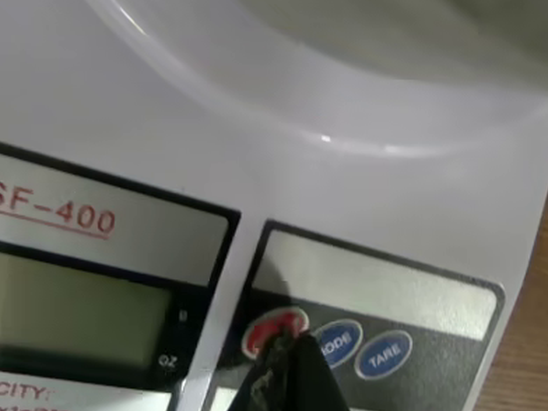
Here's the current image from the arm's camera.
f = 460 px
the grey display @ 6,294 depth estimate (millimetres): 87
depth reading for the point at 169,222 (millimetres): 92
the point at 376,380 or the point at 56,234 in front: point at 56,234
line length the point at 431,85 to the point at 56,234 (millimetres): 87
the grey display @ 6,294 → the point at 169,222 length (millimetres): 32
depth of the point at 431,85 (millimetres): 105
